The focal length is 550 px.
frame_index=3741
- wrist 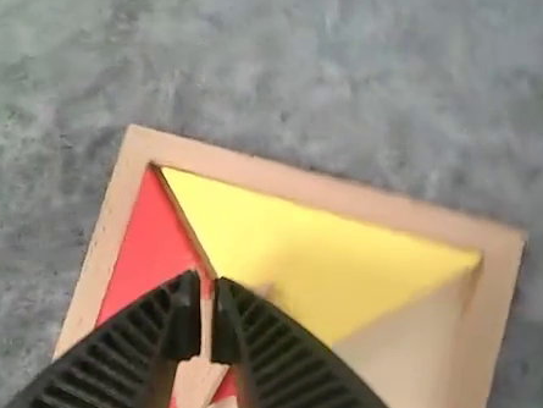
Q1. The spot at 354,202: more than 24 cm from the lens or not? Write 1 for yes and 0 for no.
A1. 0

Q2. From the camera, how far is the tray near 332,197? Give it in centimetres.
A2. 16.5 cm

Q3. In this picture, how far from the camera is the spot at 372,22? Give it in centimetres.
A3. 17.9 cm

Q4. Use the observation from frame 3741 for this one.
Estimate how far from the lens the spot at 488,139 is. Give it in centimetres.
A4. 17.4 cm

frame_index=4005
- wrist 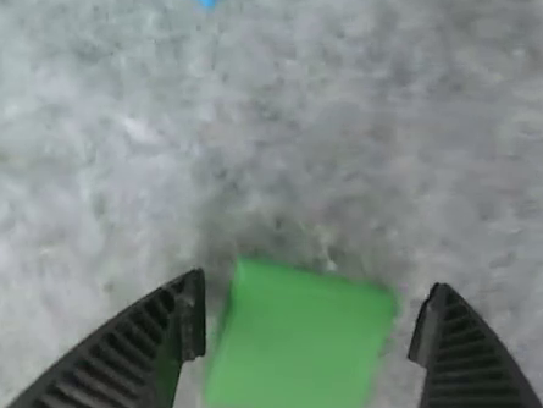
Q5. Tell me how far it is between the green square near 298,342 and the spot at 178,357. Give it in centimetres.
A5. 2.6 cm

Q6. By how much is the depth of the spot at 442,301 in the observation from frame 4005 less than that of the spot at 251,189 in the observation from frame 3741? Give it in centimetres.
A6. 5.4 cm

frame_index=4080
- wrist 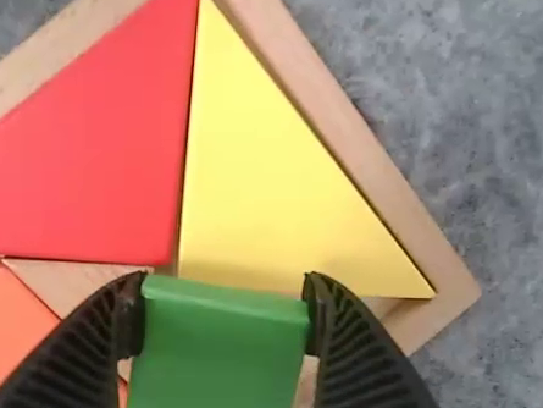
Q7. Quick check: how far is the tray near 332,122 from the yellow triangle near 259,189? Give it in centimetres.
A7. 2.4 cm

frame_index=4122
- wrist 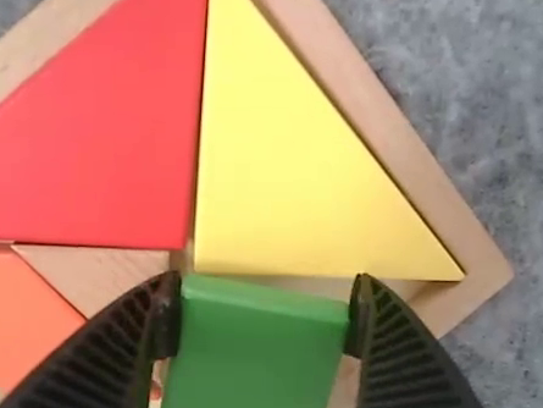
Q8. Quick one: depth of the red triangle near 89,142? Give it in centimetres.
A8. 11.5 cm

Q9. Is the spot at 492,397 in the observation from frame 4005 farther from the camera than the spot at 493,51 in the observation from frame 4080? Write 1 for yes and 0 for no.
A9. 0

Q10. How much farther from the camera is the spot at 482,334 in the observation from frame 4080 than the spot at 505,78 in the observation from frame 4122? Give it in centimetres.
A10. 2.5 cm

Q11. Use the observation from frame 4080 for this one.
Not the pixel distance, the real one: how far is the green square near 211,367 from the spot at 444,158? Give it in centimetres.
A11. 8.2 cm

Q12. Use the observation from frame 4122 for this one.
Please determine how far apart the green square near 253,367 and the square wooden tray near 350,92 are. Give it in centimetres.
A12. 6.5 cm

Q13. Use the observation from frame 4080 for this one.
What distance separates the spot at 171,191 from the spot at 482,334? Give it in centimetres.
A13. 10.1 cm

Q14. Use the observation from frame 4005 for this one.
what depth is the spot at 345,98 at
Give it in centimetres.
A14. 11.3 cm

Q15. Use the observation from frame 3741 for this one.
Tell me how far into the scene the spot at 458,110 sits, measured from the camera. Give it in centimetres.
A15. 17.5 cm

